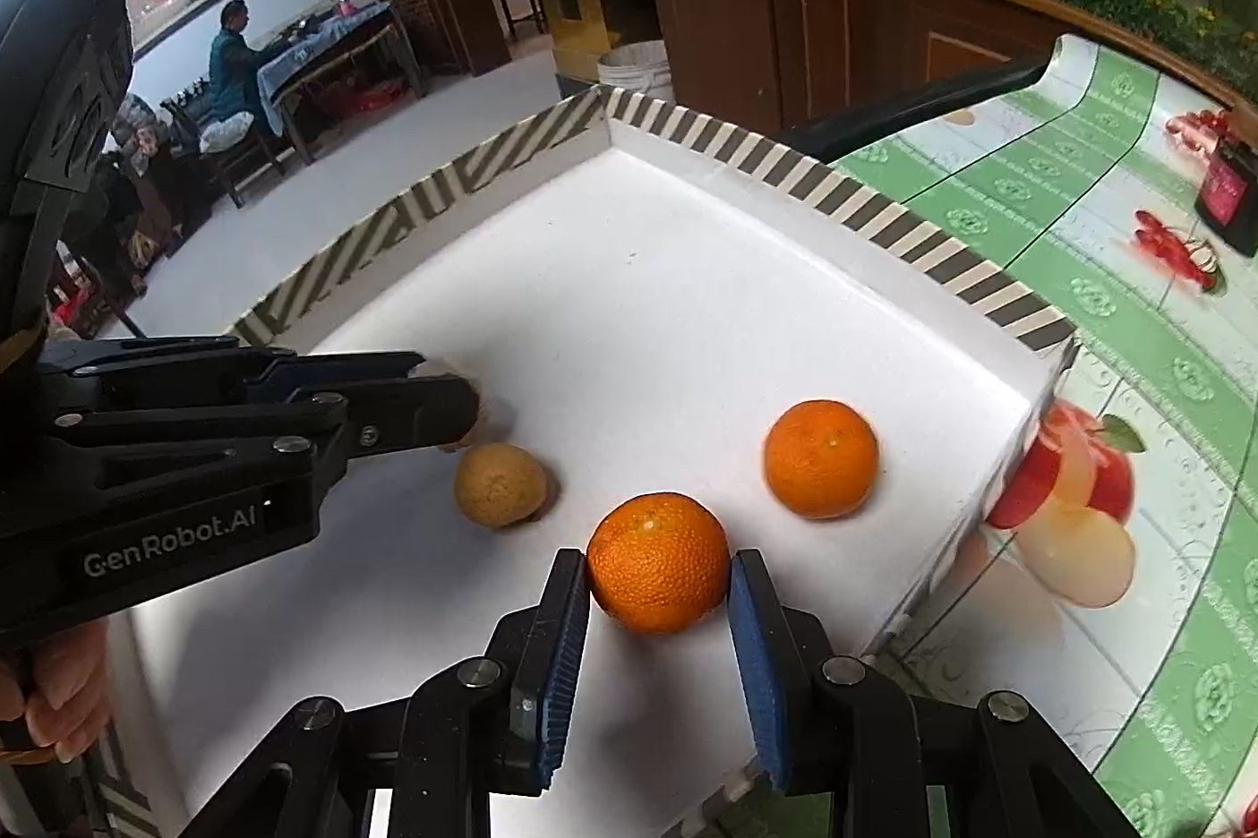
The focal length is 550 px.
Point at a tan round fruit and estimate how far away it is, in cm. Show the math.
Position in the image: (501, 484)
Endpoints: (454, 485), (547, 485)
Apparent size = 547 − 454 = 93 px
Actual size ≈ 2.5 cm
Depth = focal length × actual size ÷ apparent size = 550 × 2.5 ÷ 93 = 14.8 cm
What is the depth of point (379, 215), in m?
0.19
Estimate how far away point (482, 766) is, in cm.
6.2
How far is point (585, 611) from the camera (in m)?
0.11
